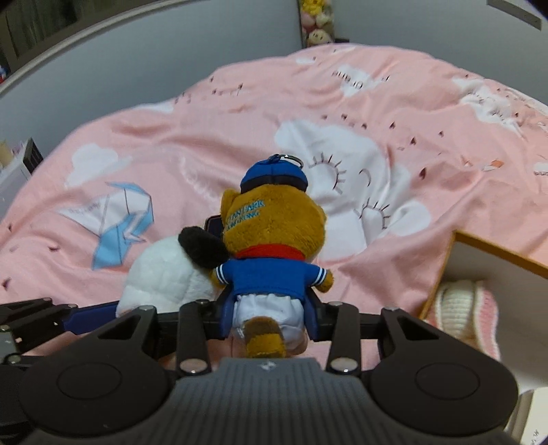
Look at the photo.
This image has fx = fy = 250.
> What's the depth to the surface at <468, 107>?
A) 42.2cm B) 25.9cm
A
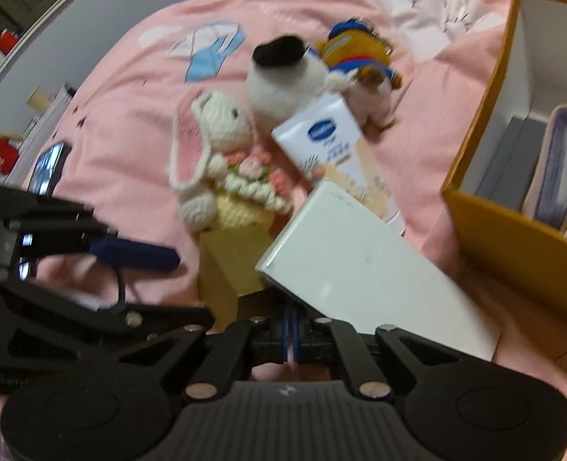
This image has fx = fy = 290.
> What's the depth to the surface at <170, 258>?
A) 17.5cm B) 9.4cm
A
